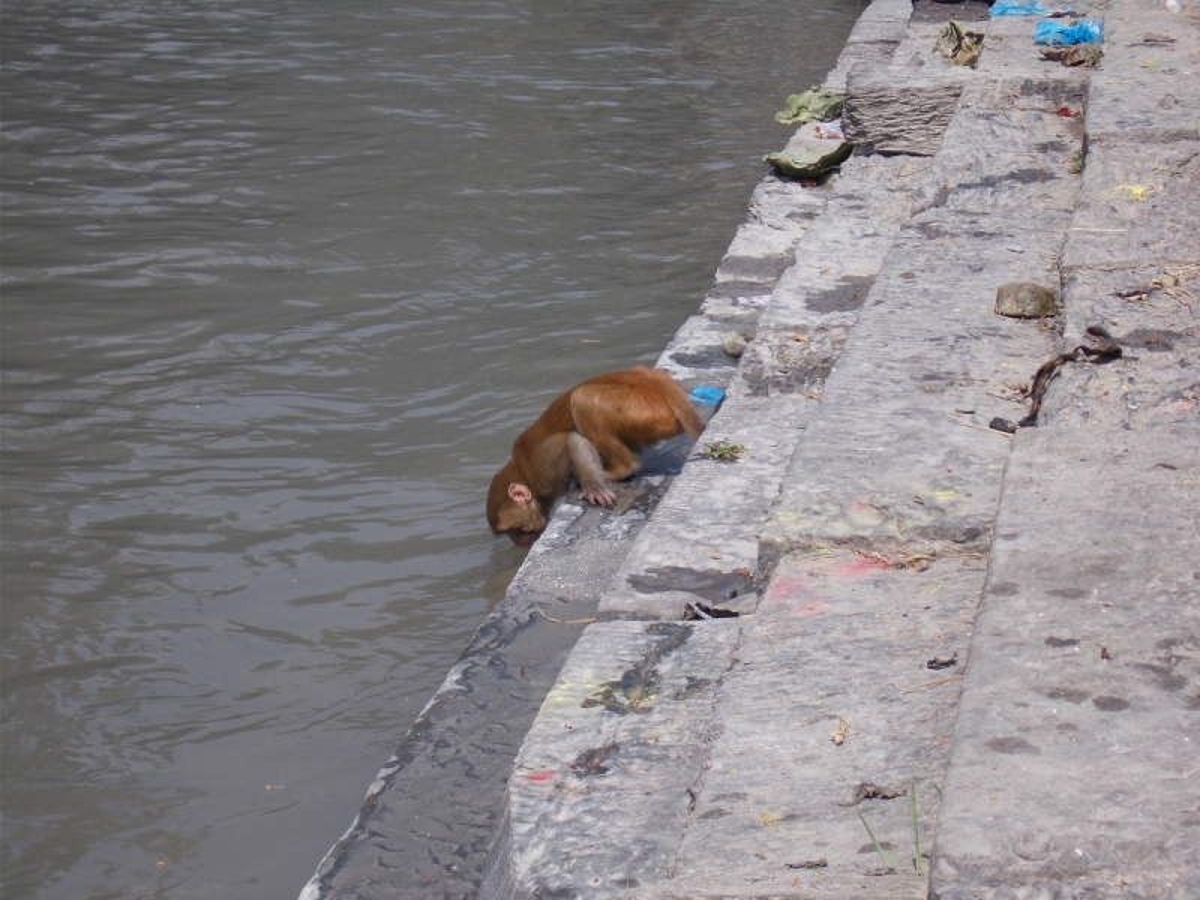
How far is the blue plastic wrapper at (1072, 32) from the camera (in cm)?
1322.7
